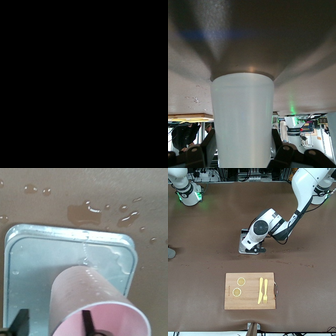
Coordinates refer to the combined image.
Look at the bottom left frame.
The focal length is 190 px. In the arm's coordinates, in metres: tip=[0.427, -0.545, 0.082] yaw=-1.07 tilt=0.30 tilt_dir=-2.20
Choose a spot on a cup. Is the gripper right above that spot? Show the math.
Cup: at (80, 291)
Spot straight below the gripper: (54, 327)
Gap right in the image: about 0.020 m
Gap up in the image: about 0.037 m
Image right, in the arm's axes = (cos(yaw), sin(yaw)) = (cos(-1.07), sin(-1.07)) = (0.480, -0.877)
Image up, in the arm's axes = (-sin(yaw), cos(yaw)) = (0.877, 0.480)
Move = gap right * image right + gap up * image up = 0.020 * (0.480, -0.877) + 0.037 * (0.877, 0.480) = (0.042, 0.000) m
Goal = tip + move = (0.427, -0.545) + (0.042, 0.000) = (0.469, -0.545) m
Distance to move = sqrt(0.042^2 + 0.000^2) = 0.042 m
Lined up (within 0.02 m)? 0.042 >= 0.02, so no
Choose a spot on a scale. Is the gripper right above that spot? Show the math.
Scale: at (30, 262)
Spot straight below the gripper: (54, 327)
Gap right in the image: about -0.019 m
Gap up in the image: about 0.040 m
Image right, in the arm's axes = (cos(yaw), sin(yaw)) = (cos(-1.07), sin(-1.07)) = (0.480, -0.877)
Image up, in the arm's axes = (-sin(yaw), cos(yaw)) = (0.877, 0.480)
Move = gap right * image right + gap up * image up = -0.019 * (0.480, -0.877) + 0.040 * (0.877, 0.480) = (0.026, 0.036) m
Goal = tip + move = (0.427, -0.545) + (0.026, 0.036) = (0.453, -0.509) m
Distance to move = sqrt(0.026^2 + 0.036^2) = 0.044 m
Lined up (within 0.02 m)? 0.044 >= 0.02, so no
